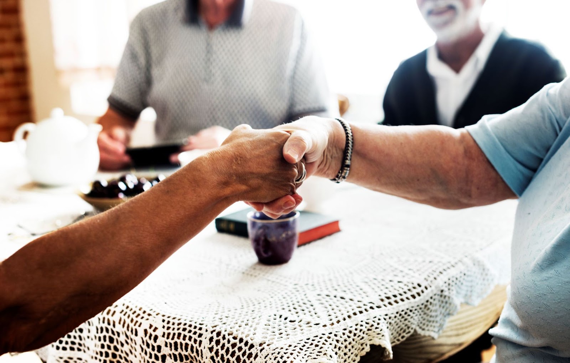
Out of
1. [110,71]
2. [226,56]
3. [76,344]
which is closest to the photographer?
[76,344]

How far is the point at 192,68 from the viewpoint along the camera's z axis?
6.39 ft

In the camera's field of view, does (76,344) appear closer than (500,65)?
Yes

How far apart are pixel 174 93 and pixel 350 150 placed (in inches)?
47.1

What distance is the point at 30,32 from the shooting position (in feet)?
14.0

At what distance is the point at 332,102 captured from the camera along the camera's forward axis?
2.03m

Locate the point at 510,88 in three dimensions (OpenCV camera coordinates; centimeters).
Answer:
(69, -28, 150)

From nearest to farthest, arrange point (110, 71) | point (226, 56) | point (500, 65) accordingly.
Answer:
1. point (500, 65)
2. point (226, 56)
3. point (110, 71)

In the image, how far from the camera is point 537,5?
5.13ft

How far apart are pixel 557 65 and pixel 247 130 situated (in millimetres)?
1063

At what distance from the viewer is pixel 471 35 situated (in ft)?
5.36

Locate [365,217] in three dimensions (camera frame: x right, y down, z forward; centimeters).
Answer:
(17, 8, 105)

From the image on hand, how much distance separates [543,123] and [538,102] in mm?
41

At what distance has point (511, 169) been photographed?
843 mm

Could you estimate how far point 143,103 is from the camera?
2.00 meters

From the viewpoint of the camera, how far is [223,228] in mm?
958

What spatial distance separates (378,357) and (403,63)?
127cm

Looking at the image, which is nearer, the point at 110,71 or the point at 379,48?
the point at 379,48

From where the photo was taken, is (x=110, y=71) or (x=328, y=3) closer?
(x=328, y=3)

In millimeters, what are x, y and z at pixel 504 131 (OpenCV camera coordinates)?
(381, -86, 845)

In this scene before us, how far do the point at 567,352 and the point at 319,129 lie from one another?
0.50 meters

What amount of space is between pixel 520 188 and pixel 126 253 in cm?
67

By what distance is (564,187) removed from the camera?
27.6 inches
